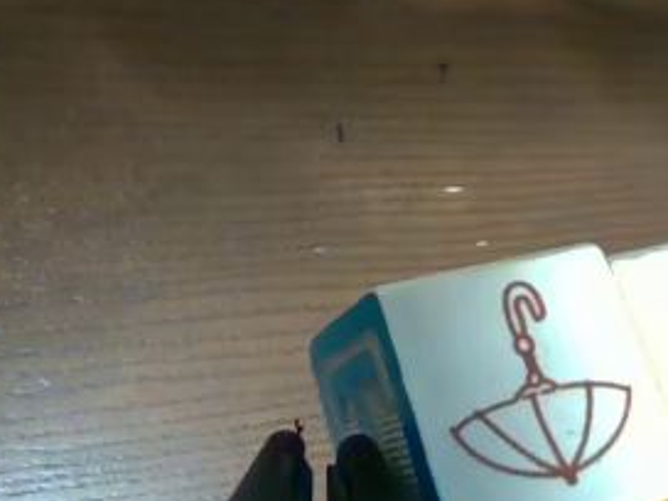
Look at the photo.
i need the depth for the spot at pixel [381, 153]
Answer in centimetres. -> Its depth is about 21.9 cm.
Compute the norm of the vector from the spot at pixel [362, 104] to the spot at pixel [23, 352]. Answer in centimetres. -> Just about 10.6 cm.
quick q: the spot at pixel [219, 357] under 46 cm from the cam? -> yes
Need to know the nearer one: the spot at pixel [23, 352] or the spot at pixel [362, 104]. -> the spot at pixel [23, 352]
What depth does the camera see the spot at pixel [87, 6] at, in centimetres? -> Somewhere near 18.6 cm.
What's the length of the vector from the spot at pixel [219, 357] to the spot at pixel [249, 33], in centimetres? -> 8.3 cm or so.
